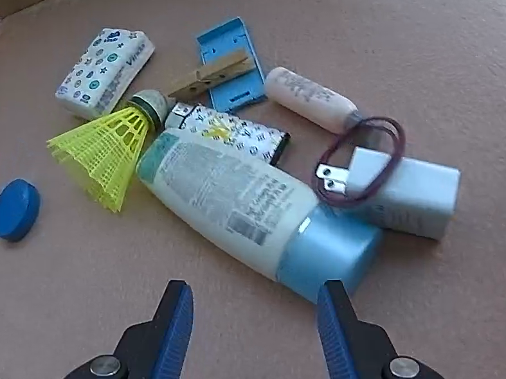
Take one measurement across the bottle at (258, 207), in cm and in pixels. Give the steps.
Physical size ≈ 4.5 cm
Endpoints: (230, 254), (281, 170)
Apparent size = √((281 − 230)² + (254 − 170)²) = 98 px
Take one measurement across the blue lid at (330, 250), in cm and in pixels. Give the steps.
Physical size ≈ 3.9 cm
Endpoints: (304, 297), (350, 215)
Apparent size = √((350 − 304)² + (297 − 215)²) = 94 px
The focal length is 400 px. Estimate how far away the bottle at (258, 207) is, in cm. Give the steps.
Depth = focal length × physical size ÷ apparent size = 400 × 4.5 ÷ 98 = 18.4 cm
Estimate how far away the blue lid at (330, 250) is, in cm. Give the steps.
Depth = focal length × physical size ÷ apparent size = 400 × 3.9 ÷ 94 = 16.6 cm
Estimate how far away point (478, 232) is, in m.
0.163
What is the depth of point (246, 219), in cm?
17.7
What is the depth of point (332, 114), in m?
0.198
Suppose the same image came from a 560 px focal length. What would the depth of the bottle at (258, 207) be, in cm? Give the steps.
Depth = focal length × physical size ÷ apparent size = 560 × 4.5 ÷ 98 = 25.7 cm
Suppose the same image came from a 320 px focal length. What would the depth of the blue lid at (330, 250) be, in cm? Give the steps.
Depth = focal length × physical size ÷ apparent size = 320 × 3.9 ÷ 94 = 13.3 cm
